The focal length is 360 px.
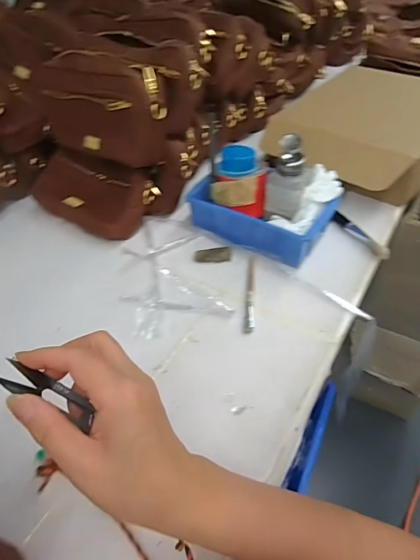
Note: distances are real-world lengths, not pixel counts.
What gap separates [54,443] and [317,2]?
0.96 metres

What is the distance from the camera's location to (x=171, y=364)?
0.42 meters

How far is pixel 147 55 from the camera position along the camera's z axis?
505 millimetres

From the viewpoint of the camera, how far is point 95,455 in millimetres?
215

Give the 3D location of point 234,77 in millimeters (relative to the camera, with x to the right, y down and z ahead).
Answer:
(46, -368, 661)

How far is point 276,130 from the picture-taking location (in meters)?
0.66

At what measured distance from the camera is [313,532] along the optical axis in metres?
0.25

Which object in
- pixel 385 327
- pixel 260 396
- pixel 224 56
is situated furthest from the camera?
pixel 385 327

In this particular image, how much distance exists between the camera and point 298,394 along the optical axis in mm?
379

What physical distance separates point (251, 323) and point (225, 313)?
34 mm

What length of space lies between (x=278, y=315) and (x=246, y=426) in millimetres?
145

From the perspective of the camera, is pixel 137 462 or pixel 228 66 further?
pixel 228 66

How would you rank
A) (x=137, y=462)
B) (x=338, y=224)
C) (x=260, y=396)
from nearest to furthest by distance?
(x=137, y=462)
(x=260, y=396)
(x=338, y=224)

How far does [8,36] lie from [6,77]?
8.0 centimetres

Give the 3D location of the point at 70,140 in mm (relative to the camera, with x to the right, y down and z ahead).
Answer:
(-217, -218, 577)

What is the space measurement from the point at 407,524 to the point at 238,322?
934mm

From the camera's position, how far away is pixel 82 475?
21.4 centimetres

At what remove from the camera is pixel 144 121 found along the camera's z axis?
1.627ft

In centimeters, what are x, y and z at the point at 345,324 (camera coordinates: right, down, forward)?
(16.7, 5.5, 44.1)

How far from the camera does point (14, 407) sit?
8.95 inches

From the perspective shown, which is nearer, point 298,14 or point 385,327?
point 298,14

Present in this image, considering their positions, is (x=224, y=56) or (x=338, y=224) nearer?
(x=338, y=224)

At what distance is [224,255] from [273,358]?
0.18 metres
